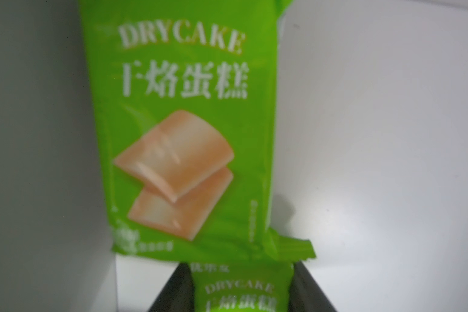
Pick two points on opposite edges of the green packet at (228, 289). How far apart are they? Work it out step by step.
Actual size ~ 3.2 cm
Endpoints: (194, 289), (288, 289)
Apparent size = 288 - 194 = 94 px
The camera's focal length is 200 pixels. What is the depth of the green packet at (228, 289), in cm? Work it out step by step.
Depth = focal length * actual size / apparent size = 200 * 3.2 / 94 = 6.8 cm
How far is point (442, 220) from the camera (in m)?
0.081
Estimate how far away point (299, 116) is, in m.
0.071
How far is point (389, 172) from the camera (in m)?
0.076
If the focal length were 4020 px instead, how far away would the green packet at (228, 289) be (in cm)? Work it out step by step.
Depth = focal length * actual size / apparent size = 4020 * 3.2 / 94 = 136.9 cm
